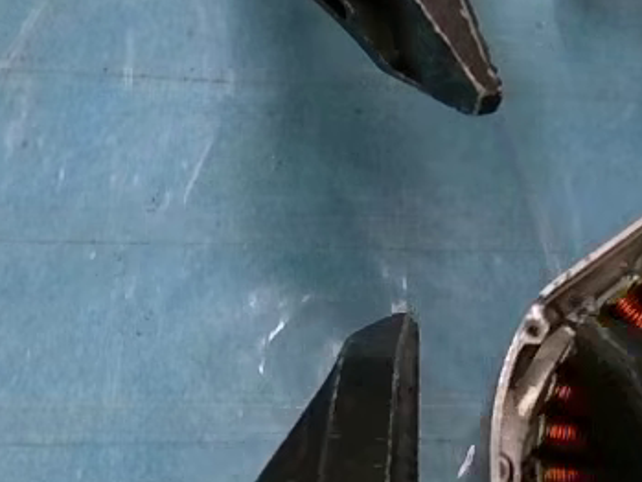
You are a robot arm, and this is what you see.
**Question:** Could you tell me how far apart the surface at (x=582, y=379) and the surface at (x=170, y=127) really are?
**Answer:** 112 millimetres

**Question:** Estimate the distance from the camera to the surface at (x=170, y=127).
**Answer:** 171 millimetres

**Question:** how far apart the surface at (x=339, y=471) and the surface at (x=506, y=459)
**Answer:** 42 millimetres

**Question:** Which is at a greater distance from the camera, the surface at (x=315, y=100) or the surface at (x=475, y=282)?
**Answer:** the surface at (x=315, y=100)

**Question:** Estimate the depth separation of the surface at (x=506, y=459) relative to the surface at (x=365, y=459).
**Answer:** 32 millimetres

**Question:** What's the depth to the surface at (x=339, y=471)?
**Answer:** 65 millimetres

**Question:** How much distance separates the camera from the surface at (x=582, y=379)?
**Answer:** 94 millimetres

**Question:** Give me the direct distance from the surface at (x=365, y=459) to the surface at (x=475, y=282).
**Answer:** 89 millimetres

